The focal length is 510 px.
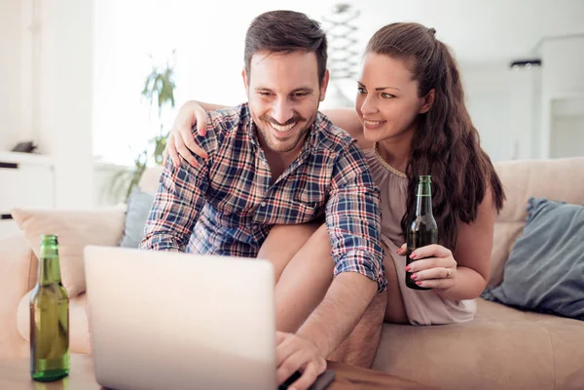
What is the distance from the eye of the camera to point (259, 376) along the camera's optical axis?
70cm

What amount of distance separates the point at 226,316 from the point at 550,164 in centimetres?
183

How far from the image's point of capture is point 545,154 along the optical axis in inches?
280

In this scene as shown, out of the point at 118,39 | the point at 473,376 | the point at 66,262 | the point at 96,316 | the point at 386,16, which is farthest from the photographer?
the point at 386,16

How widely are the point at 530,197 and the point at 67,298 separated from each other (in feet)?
5.90

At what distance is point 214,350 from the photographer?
705 millimetres

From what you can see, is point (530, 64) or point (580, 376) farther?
point (530, 64)

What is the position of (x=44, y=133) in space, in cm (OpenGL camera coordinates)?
(-181, 45, -372)

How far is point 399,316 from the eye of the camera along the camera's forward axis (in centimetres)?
159

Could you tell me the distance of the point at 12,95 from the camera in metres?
3.63

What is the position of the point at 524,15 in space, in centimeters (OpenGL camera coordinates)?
(274, 212, -603)

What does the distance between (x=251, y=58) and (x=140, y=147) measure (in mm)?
3255

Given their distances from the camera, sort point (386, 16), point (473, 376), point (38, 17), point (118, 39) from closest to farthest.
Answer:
1. point (473, 376)
2. point (38, 17)
3. point (118, 39)
4. point (386, 16)

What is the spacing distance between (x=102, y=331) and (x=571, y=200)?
1875 millimetres

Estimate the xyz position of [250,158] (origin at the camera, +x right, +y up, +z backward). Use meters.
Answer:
(-0.12, 0.11, -1.53)

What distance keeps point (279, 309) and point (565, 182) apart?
142 centimetres

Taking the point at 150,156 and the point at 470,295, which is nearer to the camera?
the point at 470,295

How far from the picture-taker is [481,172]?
1.56 meters

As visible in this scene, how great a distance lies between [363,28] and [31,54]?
4.09 m

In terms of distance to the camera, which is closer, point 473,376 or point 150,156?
point 473,376

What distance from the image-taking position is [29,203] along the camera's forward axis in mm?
3432

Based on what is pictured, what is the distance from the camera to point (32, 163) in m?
3.50

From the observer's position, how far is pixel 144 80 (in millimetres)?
4547
